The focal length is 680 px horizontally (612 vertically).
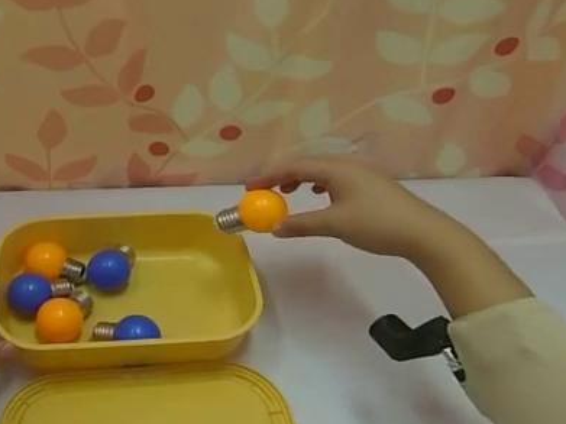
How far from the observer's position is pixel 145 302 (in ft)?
2.204

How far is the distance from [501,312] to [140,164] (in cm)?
42.9

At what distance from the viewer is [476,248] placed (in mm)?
536

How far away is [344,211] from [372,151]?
30.1 centimetres

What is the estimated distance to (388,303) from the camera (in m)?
0.755

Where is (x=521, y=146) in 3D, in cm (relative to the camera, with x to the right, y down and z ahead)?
(27.5, -9.2, 91.0)

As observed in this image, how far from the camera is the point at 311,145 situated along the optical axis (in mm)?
808

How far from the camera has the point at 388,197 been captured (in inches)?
21.40

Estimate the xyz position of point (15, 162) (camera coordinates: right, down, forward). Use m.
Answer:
(-0.303, -0.059, 0.735)

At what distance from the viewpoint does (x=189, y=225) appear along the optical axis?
31.05 inches

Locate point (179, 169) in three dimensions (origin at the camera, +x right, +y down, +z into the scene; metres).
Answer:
(-0.121, -0.055, 0.808)

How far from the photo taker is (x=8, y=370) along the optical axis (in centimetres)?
60.3

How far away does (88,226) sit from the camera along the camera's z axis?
0.755 metres

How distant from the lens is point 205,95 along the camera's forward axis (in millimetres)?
722
